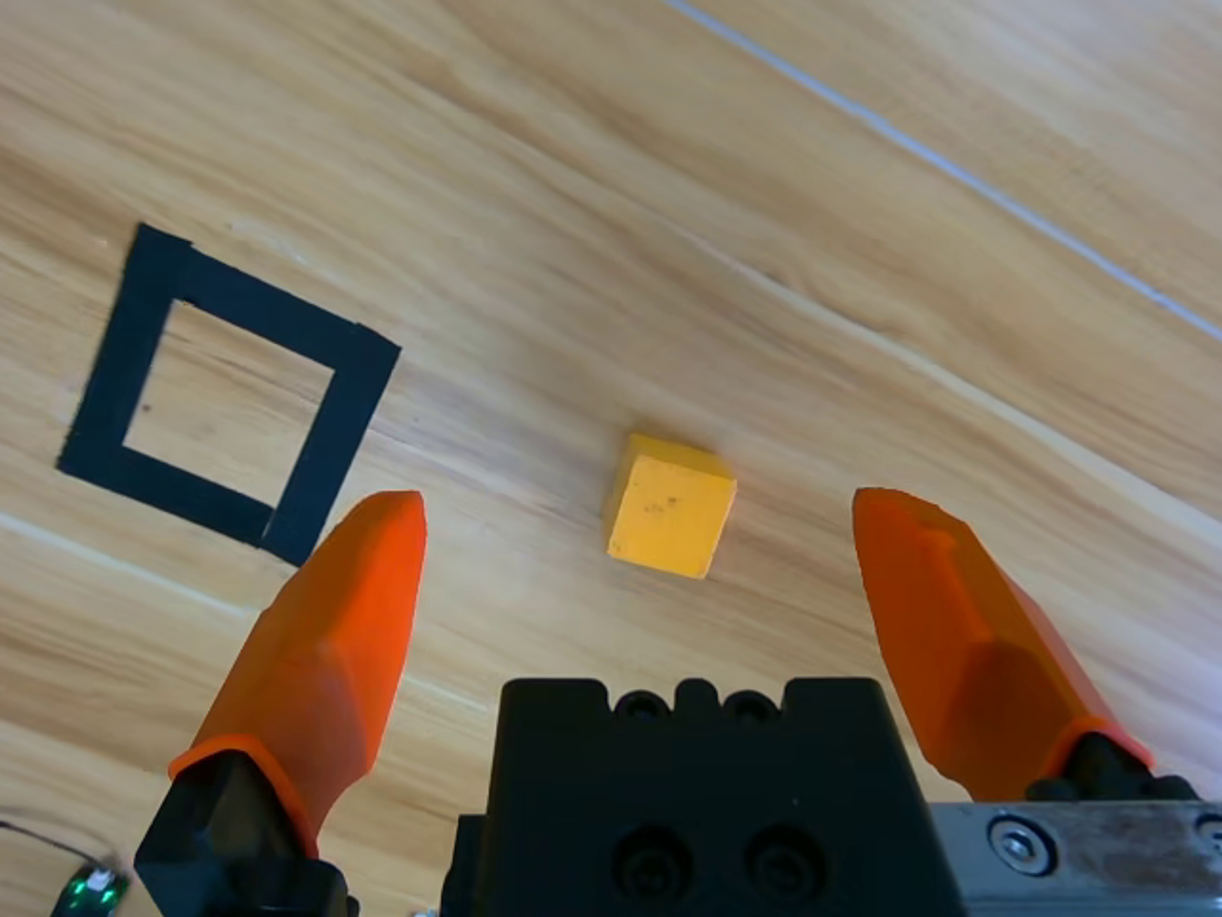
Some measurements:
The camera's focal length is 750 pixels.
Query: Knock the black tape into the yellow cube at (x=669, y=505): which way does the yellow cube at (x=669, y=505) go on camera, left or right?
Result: Right
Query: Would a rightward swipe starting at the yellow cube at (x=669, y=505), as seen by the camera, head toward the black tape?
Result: No
